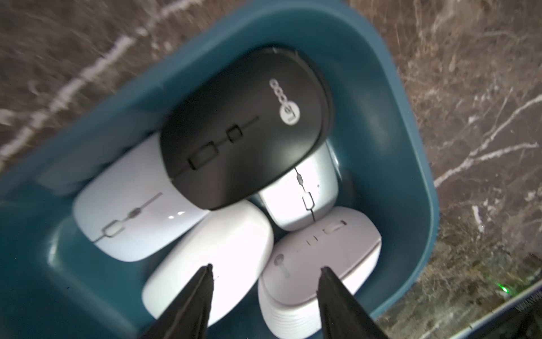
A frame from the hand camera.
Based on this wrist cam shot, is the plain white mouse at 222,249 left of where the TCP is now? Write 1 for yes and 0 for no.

1

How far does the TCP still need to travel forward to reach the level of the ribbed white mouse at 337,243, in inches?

1 in

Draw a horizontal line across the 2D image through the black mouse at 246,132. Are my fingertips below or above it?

below

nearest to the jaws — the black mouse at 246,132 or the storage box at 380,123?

the black mouse

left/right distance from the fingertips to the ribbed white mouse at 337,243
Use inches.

2 in to the right

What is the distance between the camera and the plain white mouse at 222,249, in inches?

5 in

